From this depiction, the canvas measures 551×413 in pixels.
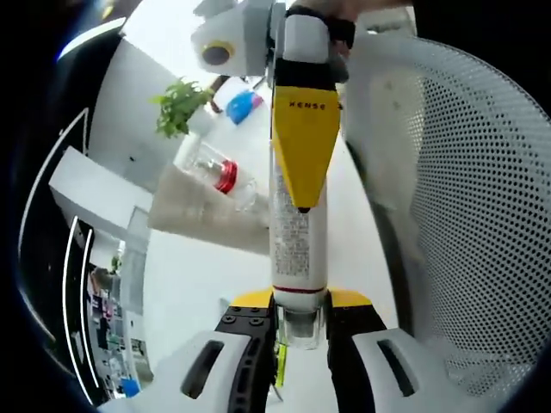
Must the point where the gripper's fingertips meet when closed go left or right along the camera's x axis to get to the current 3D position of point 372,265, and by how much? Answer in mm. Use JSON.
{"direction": "right", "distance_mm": 88}

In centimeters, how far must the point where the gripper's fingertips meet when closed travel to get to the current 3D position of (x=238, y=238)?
6.1

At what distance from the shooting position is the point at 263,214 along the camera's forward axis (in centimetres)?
15.7

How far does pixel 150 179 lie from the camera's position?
7.725 ft

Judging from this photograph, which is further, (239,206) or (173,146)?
(173,146)

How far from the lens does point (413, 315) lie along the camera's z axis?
133 millimetres

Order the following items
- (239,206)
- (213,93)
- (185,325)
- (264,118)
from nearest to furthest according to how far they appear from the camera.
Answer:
(239,206) < (185,325) < (264,118) < (213,93)

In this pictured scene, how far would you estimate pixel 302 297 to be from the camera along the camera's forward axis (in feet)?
0.290

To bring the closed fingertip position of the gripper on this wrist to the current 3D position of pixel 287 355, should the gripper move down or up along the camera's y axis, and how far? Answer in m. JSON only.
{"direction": "down", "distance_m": 0.141}

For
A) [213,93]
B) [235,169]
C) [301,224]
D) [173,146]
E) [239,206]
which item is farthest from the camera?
[173,146]

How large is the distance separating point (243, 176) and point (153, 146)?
2.865 m

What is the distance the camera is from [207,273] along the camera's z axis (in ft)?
1.131

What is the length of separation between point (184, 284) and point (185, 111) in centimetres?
73.9

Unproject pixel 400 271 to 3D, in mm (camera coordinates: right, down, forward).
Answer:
(114, 64, 163)

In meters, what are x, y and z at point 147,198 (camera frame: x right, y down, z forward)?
(-2.242, -0.200, 2.134)

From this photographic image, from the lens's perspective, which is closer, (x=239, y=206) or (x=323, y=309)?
(x=323, y=309)

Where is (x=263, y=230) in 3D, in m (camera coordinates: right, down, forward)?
(-0.029, 0.019, 0.178)

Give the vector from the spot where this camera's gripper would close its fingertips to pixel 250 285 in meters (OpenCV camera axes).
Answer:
(-0.066, 0.066, 0.142)

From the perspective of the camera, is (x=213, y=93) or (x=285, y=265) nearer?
(x=285, y=265)

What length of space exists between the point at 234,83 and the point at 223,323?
0.657 m

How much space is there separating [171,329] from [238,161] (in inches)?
21.48

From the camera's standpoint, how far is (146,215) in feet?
4.697

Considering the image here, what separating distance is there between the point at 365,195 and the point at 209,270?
1.084ft

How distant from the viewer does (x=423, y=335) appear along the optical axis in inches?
4.58

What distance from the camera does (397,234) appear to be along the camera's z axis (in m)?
0.180

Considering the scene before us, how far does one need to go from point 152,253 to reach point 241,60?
94.8cm

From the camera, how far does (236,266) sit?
0.986 ft
